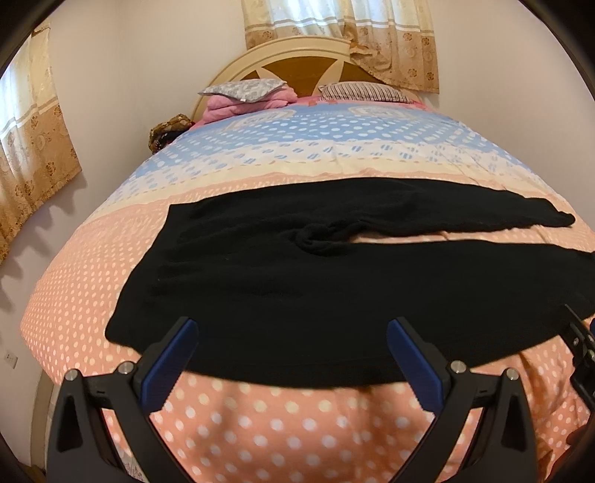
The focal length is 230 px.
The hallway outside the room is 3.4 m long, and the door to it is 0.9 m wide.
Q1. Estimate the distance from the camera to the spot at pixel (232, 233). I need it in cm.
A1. 27.9

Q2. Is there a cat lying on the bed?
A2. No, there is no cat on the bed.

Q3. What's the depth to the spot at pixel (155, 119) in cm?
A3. 152.5

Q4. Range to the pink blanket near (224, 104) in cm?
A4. 112.4

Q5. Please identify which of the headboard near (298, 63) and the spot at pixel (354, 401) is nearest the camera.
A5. spot at pixel (354, 401)

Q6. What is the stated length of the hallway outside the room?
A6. 3.4 m

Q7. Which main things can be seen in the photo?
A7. Bed, black garment, pillows, curtains, walls, gripper fingers

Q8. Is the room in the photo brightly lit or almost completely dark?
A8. Brightly lit

